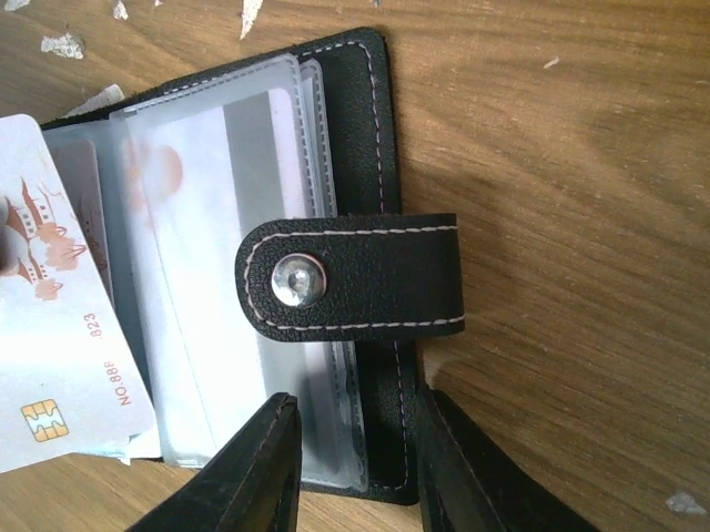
**Question:** Does the gap between the lens and the point at (332, 147) exceed 0.2 meters?
**Answer:** nope

**Question:** Tell me how far into the scene the point at (308, 274) sits, measured from the camera.
**Answer:** 0.076 meters or so.

**Question:** How far is the point at (332, 147) located from the point at (194, 351)?
**Answer:** It's about 0.060 meters.

**Question:** Where along the depth axis is the point at (638, 29), counting from the camera?
**Answer:** About 0.075 meters from the camera.

**Question:** what depth is the point at (142, 422) at
**Answer:** 0.113 meters.

**Question:** From where the camera is, is the point at (412, 515) the more distant one compared to the point at (119, 510)?
**Answer:** nope

**Question:** What's the camera depth reading for the point at (194, 351)?
**Answer:** 0.107 meters from the camera.

**Question:** What's the as-the-crow-flies distance from the point at (308, 274) to the point at (119, 510)?
**Answer:** I'd say 0.125 meters.

